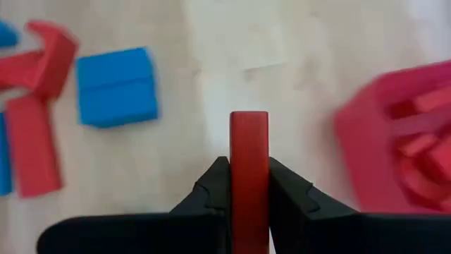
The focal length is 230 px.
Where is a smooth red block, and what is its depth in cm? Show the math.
Location: (33, 152)
Endpoints: (24, 97), (40, 194)
Span in the image = √((40 - 24)² + (194 - 97)²) = 98 px
Real span ≈ 9.0 cm
Distance = focal length · real span / span in the image = 230 · 9.0 / 98 = 21.1 cm
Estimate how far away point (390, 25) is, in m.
0.242
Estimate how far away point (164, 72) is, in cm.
22.5
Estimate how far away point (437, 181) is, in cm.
18.6
